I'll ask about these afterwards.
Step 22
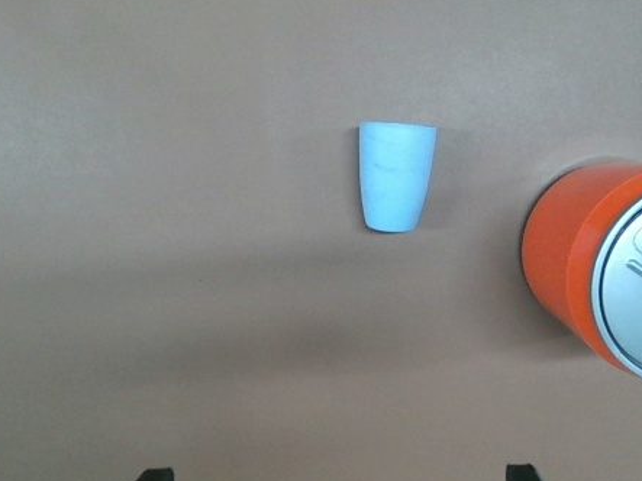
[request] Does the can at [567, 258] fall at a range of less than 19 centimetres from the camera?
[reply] no
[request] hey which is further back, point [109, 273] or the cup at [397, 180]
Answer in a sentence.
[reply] Between the cup at [397, 180] and point [109, 273], the one that lies farther from the camera is point [109, 273].
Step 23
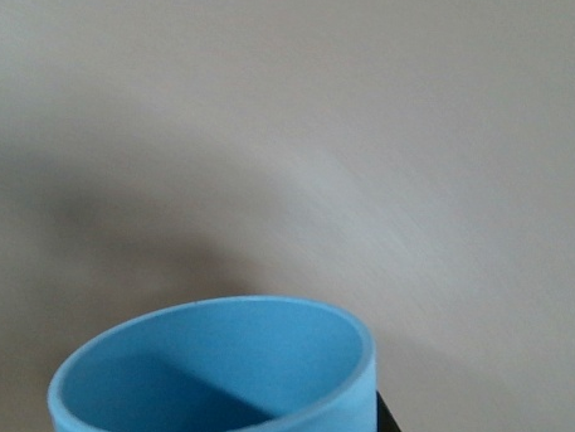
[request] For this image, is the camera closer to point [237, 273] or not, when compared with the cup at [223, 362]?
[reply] no
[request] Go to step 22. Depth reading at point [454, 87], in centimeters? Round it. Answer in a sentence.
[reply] From where the picture was taken, point [454, 87] is about 58 centimetres away.
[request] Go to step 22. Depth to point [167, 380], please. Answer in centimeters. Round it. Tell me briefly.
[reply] Along the camera's viewing axis, point [167, 380] is 68 centimetres out.
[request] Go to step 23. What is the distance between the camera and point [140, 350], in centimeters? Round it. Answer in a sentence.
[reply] The estimated depth of point [140, 350] from the camera is 15 centimetres.
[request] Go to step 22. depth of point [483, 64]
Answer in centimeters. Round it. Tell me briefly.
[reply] The distance between the lens and point [483, 64] is 58 centimetres.
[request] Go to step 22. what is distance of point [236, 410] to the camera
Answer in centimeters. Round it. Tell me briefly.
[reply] Point [236, 410] sits 67 centimetres from the camera.
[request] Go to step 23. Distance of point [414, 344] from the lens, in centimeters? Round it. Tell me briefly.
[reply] The distance from the camera to point [414, 344] is 22 centimetres.
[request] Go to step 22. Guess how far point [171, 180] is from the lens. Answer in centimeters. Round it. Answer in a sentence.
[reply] Seen from the camera, point [171, 180] lies at a depth of 64 centimetres.
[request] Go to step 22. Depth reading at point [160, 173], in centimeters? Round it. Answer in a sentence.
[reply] From where the picture was taken, point [160, 173] is about 64 centimetres away.
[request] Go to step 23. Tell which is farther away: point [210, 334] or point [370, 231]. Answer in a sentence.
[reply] When point [210, 334] and point [370, 231] are compared by camera distance, the farther is point [370, 231].
